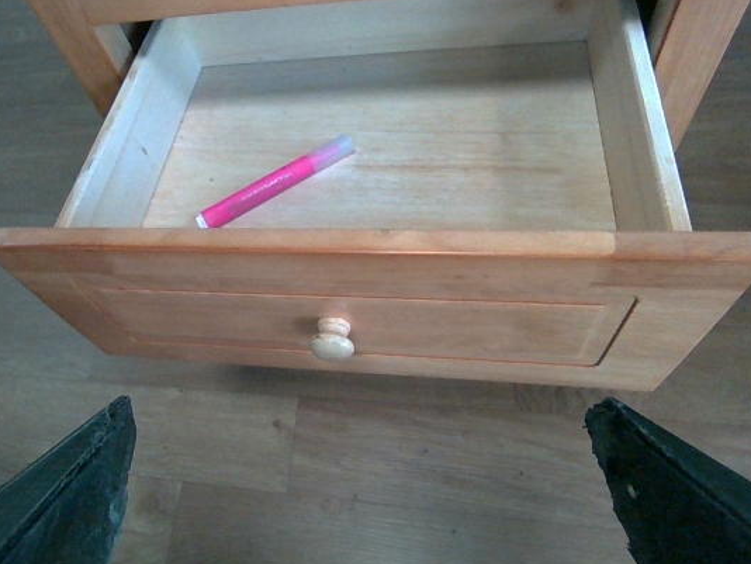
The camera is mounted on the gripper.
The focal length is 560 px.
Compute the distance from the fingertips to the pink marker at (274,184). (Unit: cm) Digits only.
33.3
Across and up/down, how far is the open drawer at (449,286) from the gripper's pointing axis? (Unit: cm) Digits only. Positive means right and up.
[5.9, -6.4]
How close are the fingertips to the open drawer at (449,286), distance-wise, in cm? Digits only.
17.9
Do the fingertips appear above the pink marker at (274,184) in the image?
no
